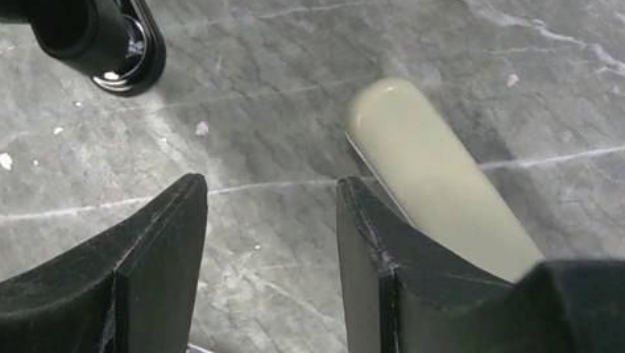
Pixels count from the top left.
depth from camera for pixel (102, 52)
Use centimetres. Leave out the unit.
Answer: 20.8
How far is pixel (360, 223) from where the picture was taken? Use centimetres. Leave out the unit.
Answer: 10.7
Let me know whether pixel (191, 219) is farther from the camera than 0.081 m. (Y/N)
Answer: Y
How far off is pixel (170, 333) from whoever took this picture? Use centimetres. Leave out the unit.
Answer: 10.9
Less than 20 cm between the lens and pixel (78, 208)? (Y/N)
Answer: N
